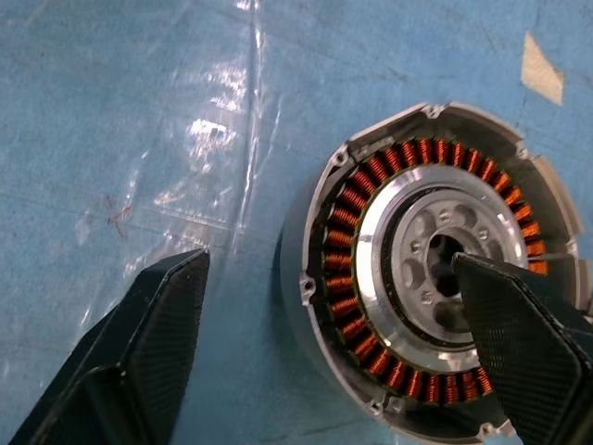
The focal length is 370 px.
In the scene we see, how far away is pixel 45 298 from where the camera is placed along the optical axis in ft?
0.329

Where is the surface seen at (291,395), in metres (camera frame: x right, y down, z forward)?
(0.000, 0.053, 0.114)

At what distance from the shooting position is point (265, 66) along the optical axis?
0.436 feet

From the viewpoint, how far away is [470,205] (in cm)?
10.9

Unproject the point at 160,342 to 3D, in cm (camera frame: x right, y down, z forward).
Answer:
(-2.4, 2.2, 6.8)

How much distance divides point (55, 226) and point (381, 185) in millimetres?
95

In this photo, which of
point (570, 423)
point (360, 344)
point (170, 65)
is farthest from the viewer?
point (170, 65)

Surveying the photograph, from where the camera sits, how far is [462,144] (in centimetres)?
12.3

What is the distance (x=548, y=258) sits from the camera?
122 millimetres

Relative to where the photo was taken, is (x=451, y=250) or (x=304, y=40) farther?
(x=304, y=40)

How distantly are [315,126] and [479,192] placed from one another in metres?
0.060

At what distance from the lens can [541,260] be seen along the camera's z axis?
121 mm

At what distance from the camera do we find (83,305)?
0.103 m

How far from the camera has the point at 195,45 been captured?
0.126 m

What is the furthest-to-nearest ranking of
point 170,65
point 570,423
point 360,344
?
point 170,65 → point 360,344 → point 570,423

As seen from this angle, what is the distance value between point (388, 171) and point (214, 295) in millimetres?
65

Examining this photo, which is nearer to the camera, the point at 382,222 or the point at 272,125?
the point at 382,222

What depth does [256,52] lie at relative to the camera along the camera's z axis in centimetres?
13.3

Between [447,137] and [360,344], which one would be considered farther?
[447,137]

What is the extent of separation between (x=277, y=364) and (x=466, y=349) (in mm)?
56

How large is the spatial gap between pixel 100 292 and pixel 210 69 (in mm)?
81

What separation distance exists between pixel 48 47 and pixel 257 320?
0.349 feet

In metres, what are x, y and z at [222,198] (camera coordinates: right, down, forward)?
(-0.022, -0.008, 0.119)
